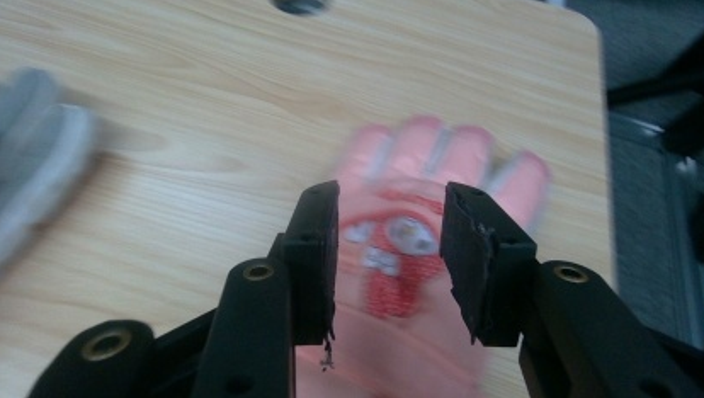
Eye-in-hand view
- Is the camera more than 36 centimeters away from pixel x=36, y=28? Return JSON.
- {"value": false}
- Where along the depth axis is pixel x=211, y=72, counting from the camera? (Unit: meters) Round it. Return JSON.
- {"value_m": 0.25}
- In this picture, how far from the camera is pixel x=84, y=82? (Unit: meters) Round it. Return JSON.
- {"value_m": 0.24}
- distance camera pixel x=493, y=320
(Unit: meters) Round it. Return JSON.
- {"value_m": 0.08}
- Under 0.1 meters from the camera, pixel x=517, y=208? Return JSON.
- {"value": false}
